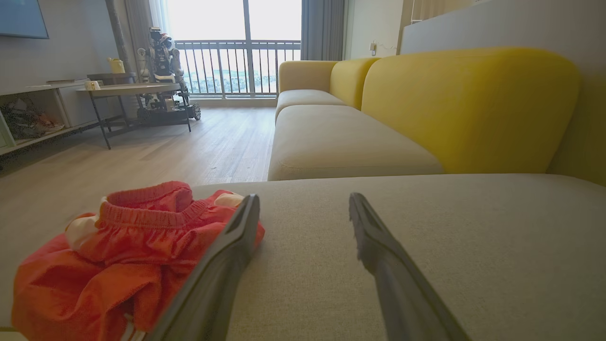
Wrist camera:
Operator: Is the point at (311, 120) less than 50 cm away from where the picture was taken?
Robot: no
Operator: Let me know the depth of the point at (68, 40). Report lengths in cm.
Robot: ~218.9 cm
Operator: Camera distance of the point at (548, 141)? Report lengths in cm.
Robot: ~67.2 cm
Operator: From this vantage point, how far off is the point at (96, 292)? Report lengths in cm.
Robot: ~19.7 cm
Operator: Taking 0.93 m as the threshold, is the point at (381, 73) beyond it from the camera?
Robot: yes
